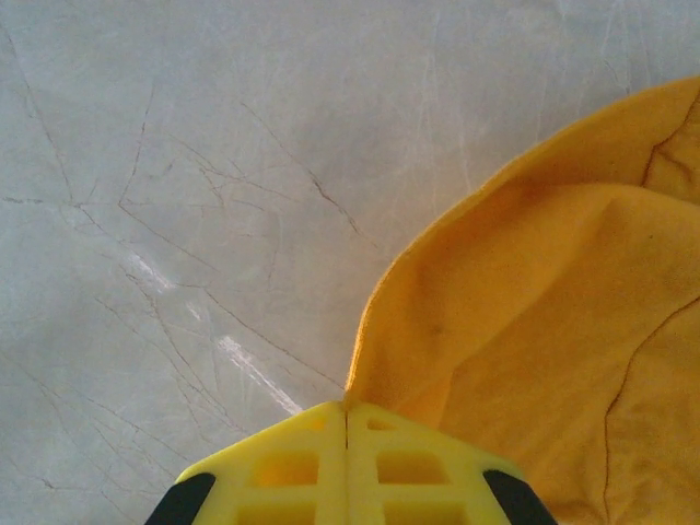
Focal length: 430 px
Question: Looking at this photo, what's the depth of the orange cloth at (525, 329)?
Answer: approximately 152 millimeters

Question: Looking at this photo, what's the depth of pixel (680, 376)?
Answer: approximately 159 millimeters

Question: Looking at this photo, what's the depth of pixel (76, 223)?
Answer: approximately 142 millimeters

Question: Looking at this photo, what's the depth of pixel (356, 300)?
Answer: approximately 149 millimeters

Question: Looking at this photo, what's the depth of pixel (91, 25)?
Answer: approximately 127 millimeters

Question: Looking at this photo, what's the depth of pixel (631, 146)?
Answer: approximately 135 millimeters

